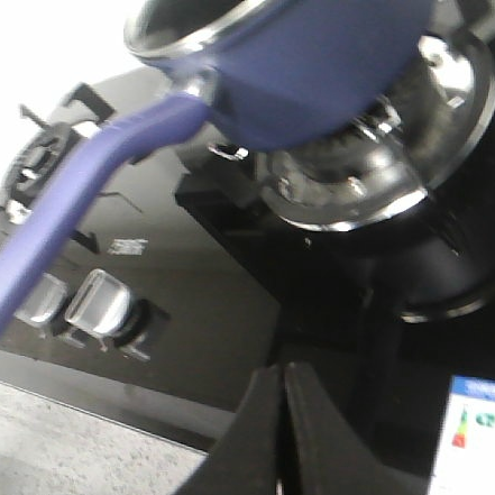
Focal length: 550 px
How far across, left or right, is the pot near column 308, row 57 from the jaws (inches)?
right 0.4 inches
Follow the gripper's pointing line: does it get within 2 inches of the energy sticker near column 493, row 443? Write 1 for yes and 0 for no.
0
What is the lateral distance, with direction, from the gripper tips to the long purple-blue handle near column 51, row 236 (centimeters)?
left 9.4 centimeters
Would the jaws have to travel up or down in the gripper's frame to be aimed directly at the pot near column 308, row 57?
up
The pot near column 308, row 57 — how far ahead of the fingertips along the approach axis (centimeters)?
16.9 centimeters
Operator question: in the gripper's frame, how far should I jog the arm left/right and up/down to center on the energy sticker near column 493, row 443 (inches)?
right 3.4 inches and down 3.4 inches
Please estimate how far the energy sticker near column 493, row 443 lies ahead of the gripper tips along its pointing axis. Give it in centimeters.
9.3 centimeters
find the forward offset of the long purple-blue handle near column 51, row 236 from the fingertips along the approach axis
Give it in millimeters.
111 millimeters
